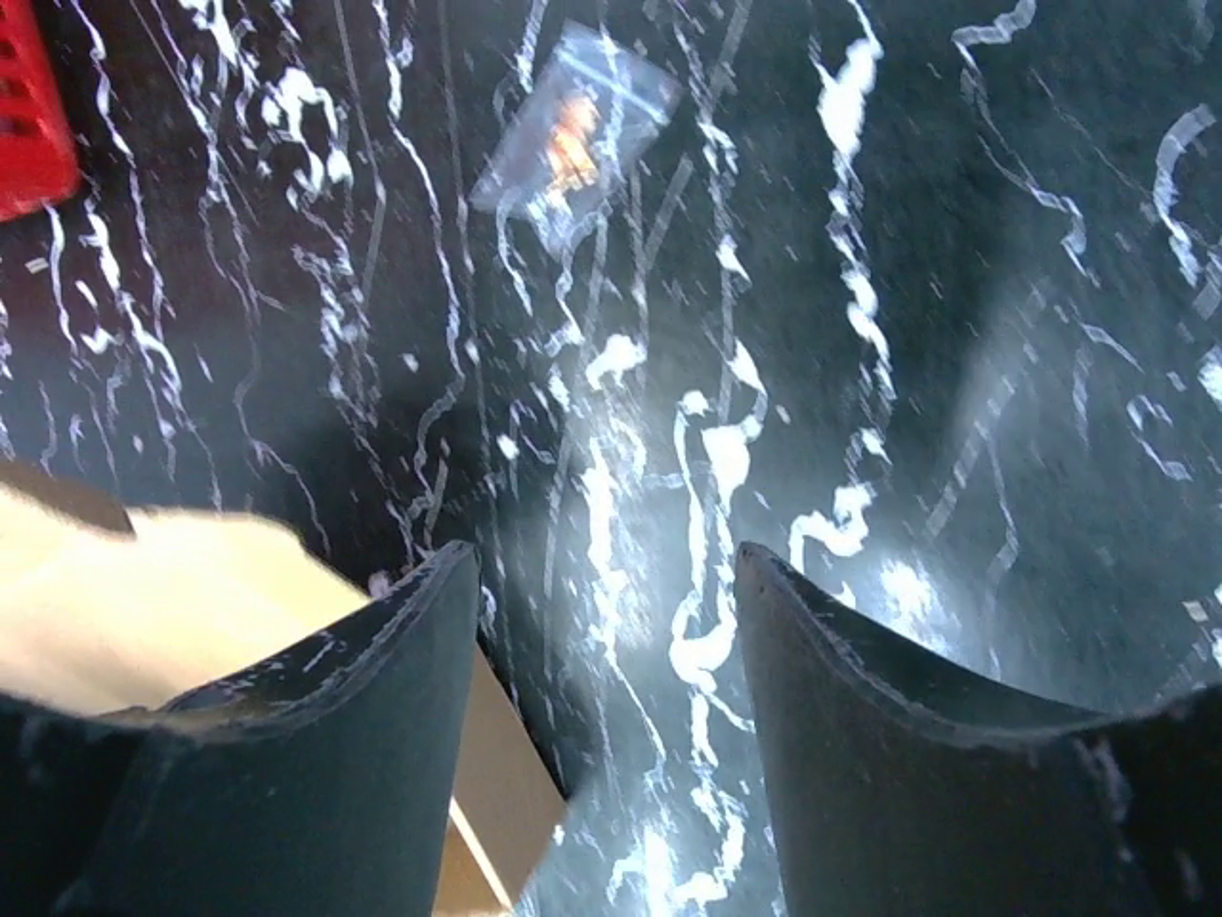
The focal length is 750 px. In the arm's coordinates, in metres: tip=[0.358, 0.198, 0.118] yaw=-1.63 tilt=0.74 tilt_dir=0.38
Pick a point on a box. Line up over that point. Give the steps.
Box: at (174, 593)
Going straight down, the gripper lands at: (730, 461)
Offset right in the picture ≈ -0.141 m
Offset up in the picture ≈ -0.030 m
Picture right, in the arm's axes = (cos(yaw), sin(yaw)) = (cos(-1.63), sin(-1.63)) = (-0.059, -0.998)
Picture up, in the arm's axes = (-sin(yaw), cos(yaw)) = (0.998, -0.059)
Move = offset right * picture right + offset up * picture up = -0.141 * (-0.059, -0.998) + (-0.030) * (0.998, -0.059) = (-0.022, 0.142) m
Target = tip + move = (0.358, 0.198) + (-0.022, 0.142) = (0.336, 0.340) m
Length of the move = sqrt((-0.022)^2 + 0.142^2) = 0.144 m
Lined up before moving (within 0.02 m)? 0.144 >= 0.02, so no
